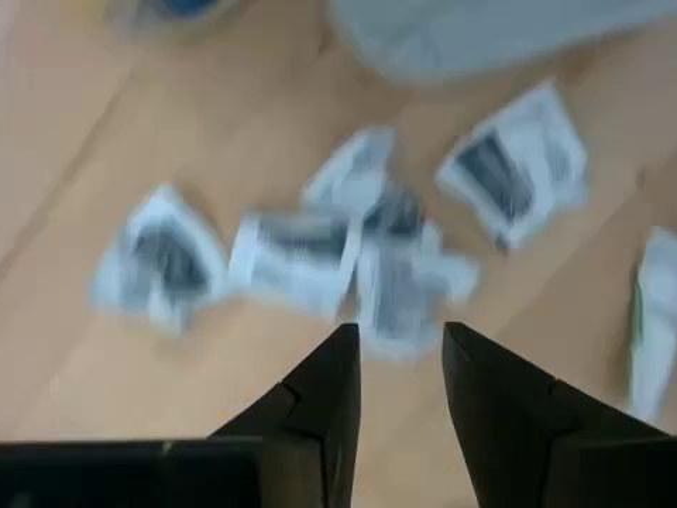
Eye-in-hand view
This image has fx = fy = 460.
At what distance from the camera does the surface at (71, 102) appear in mm?
approx. 185mm

Tell me: the surface at (676, 133) or the surface at (76, 335), which is nearer the camera?
the surface at (676, 133)

From this vantage point, how far off is the surface at (484, 277) in mm?
approx. 188mm

For this image, determine the depth of the surface at (650, 174). (Unit: mm)
approx. 176mm

How far into the scene is the surface at (467, 321), counting from the camera in mm?
approx. 192mm

